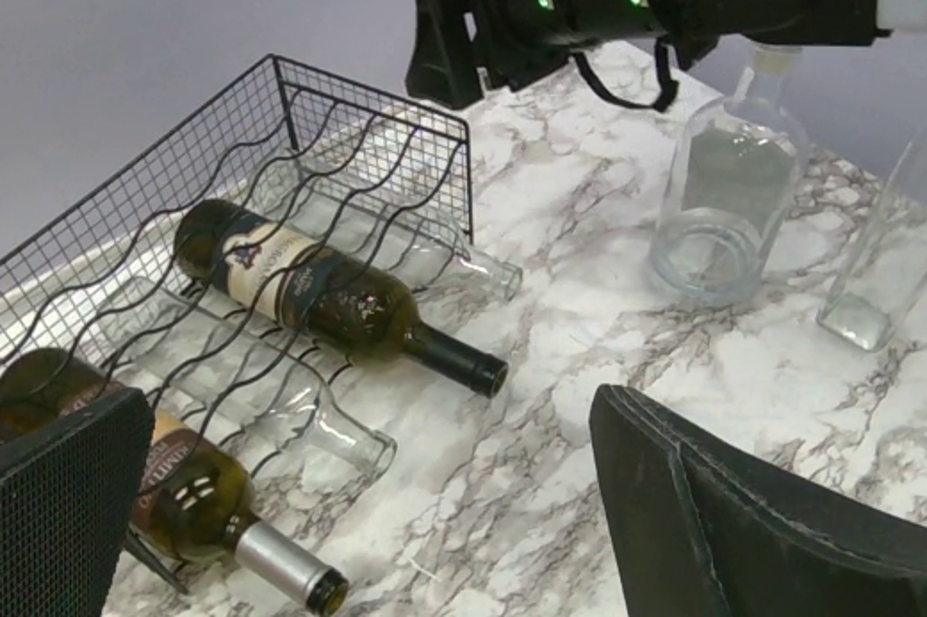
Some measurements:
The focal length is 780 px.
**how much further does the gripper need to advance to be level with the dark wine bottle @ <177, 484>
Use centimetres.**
Roughly 14.3 centimetres.

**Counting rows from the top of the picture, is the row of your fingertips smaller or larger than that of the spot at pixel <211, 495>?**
Smaller.

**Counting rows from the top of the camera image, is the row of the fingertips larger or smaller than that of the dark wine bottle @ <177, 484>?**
Smaller.

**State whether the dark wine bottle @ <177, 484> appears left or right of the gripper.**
Left.

